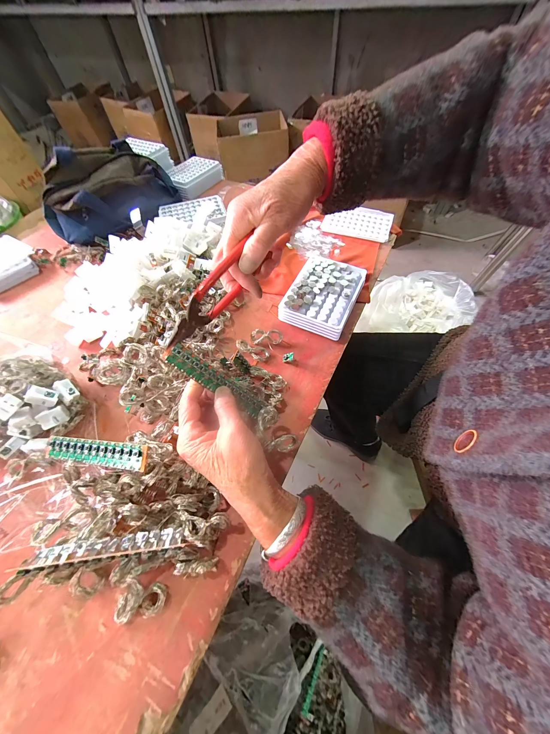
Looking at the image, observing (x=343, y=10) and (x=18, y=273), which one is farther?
(x=343, y=10)

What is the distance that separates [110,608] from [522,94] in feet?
1.792

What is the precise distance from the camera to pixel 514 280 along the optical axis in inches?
6.94

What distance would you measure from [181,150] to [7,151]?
894mm

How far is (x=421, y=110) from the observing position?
21.7cm

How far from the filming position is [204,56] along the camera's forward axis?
1.403 meters

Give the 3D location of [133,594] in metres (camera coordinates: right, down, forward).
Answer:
(-0.119, 0.192, 0.208)

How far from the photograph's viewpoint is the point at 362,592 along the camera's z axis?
0.630 ft

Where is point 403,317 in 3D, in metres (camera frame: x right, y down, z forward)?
(0.452, -0.172, 0.864)

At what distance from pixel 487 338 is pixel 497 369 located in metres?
0.026

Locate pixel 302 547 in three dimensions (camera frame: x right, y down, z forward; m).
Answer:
(0.022, 0.141, 0.191)

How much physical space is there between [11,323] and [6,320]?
0.016m

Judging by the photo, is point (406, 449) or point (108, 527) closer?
point (108, 527)

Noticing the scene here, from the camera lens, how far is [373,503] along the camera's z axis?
720 mm

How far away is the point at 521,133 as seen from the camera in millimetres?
190

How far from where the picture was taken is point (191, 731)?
382 mm

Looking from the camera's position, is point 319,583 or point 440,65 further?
point 440,65

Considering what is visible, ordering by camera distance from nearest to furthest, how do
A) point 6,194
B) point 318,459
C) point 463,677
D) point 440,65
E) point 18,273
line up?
1. point 463,677
2. point 440,65
3. point 18,273
4. point 318,459
5. point 6,194

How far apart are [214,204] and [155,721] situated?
0.664m

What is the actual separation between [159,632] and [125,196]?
2.097 ft

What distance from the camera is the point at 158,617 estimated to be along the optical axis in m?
0.215

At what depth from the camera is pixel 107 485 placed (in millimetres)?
233

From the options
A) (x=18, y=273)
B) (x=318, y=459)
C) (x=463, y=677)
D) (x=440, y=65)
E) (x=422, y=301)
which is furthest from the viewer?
(x=422, y=301)
